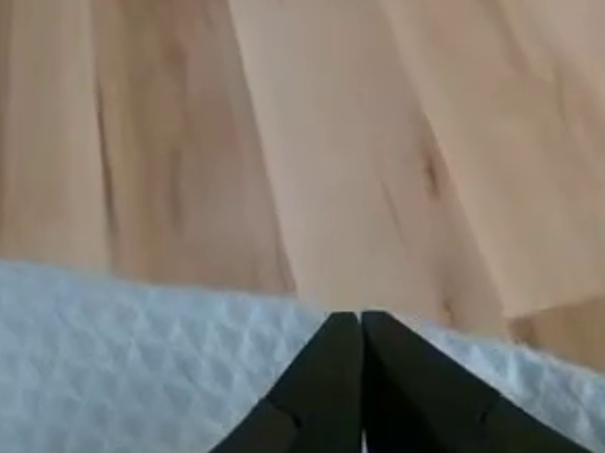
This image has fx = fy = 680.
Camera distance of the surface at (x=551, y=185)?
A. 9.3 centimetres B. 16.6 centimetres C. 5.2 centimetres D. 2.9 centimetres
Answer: B. 16.6 centimetres
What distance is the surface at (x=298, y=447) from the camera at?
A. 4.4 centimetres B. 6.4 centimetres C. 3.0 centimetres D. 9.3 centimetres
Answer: B. 6.4 centimetres
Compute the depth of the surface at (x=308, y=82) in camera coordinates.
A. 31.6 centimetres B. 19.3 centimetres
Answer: B. 19.3 centimetres
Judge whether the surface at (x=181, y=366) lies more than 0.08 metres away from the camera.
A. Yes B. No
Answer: A. Yes
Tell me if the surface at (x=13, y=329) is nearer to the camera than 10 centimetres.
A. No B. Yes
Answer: A. No
